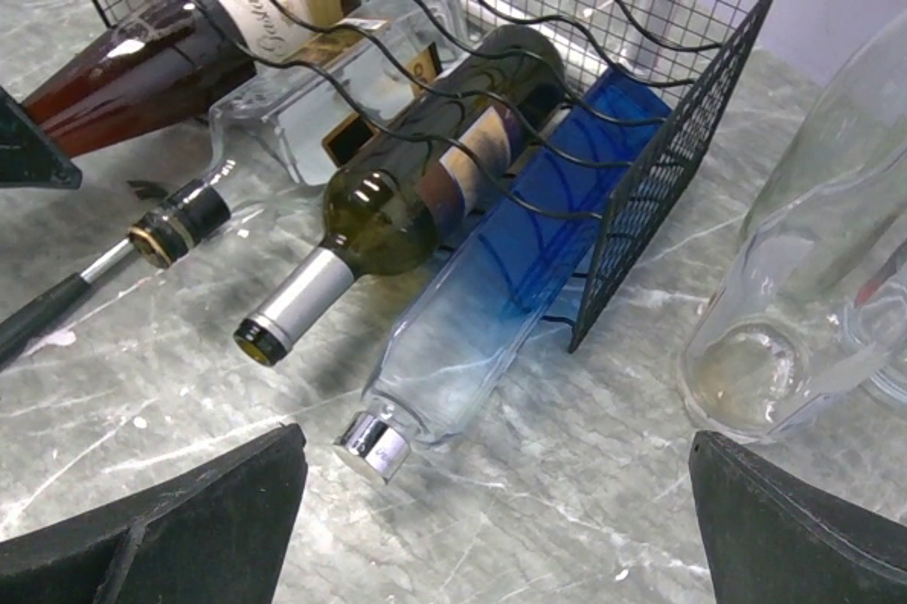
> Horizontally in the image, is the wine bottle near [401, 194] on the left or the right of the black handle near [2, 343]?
Right.
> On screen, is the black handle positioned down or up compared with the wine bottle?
Down.
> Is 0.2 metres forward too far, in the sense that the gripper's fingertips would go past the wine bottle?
Nope.
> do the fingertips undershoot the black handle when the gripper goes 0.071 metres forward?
Yep.
